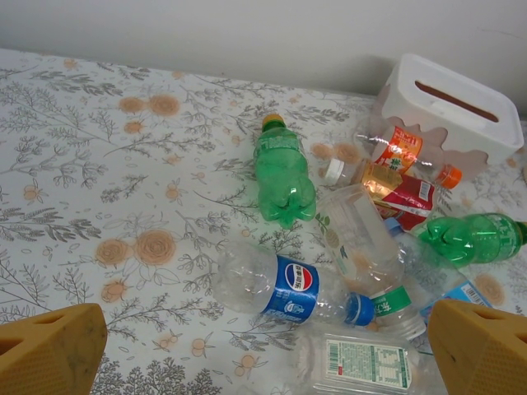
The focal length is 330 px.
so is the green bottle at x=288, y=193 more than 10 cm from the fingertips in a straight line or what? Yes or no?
yes
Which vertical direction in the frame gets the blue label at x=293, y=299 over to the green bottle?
up
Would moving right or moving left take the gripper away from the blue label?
left
